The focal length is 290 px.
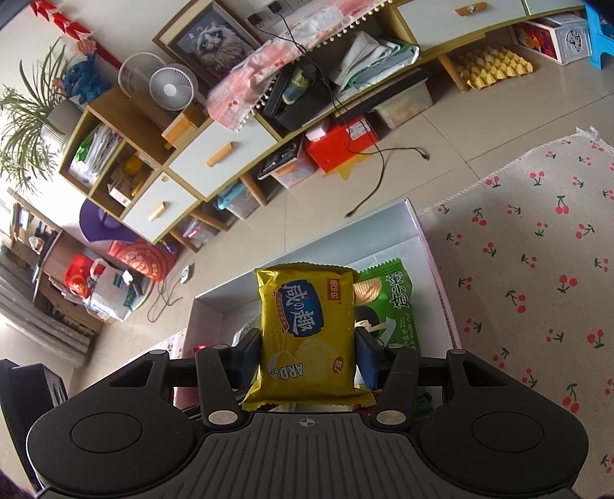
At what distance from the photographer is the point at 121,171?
1.021m

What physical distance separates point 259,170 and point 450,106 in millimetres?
714

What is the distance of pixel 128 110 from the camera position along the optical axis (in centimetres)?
80.3

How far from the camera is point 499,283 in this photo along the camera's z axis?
16.9 centimetres

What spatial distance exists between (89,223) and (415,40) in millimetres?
1499

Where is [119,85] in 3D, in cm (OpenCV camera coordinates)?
(-73.7, -70.2, 77.3)

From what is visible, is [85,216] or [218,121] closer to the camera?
[218,121]

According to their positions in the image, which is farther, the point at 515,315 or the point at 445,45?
the point at 445,45

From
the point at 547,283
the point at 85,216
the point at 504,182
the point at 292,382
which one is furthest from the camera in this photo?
the point at 85,216

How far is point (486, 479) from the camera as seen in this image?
33 mm

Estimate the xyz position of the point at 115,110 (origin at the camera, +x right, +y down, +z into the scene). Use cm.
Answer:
(-69.8, -55.8, 74.9)

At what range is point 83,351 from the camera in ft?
5.907

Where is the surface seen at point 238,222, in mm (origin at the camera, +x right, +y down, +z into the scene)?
(-296, -179, 1181)

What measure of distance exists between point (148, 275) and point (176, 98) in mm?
954

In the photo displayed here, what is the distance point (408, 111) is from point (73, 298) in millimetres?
2147

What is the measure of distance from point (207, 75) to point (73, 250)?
151.4 cm

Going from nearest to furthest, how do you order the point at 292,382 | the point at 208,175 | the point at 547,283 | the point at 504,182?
the point at 292,382 → the point at 547,283 → the point at 504,182 → the point at 208,175

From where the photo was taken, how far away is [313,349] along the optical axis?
11.4 centimetres

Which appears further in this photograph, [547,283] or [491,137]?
[491,137]

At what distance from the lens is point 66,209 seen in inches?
49.69

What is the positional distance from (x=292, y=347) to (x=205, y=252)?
1220 mm

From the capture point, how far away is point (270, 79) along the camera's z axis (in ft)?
2.315

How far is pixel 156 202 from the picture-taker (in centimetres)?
101.2
